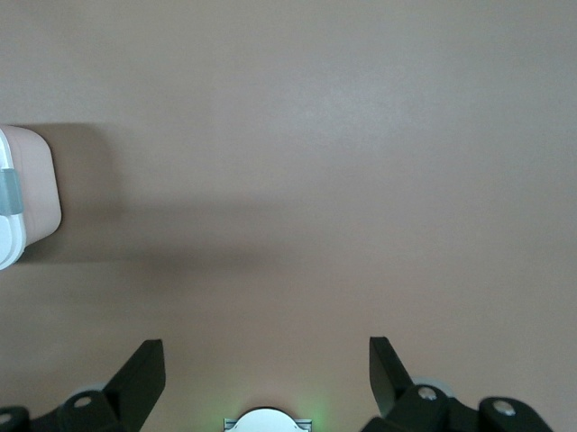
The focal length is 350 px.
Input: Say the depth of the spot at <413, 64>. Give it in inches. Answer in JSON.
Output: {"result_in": 23.7}
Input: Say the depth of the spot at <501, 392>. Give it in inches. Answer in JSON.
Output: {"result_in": 28.6}
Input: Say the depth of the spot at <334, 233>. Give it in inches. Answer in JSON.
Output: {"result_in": 26.0}
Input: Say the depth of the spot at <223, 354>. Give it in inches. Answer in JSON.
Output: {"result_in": 27.9}
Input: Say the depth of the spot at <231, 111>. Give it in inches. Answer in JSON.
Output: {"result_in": 24.3}
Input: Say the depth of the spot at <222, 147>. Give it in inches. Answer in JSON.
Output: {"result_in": 24.8}
